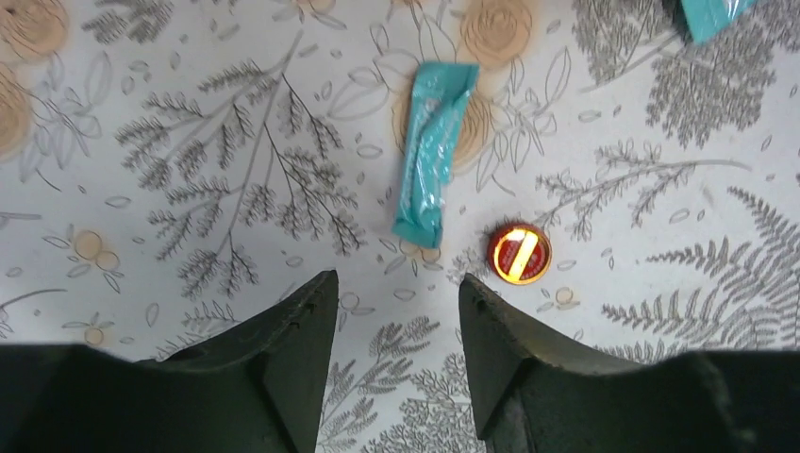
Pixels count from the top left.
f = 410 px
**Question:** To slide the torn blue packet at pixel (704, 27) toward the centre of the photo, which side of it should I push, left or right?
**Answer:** Right

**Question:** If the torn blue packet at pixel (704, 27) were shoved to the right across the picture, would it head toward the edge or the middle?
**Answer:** The edge

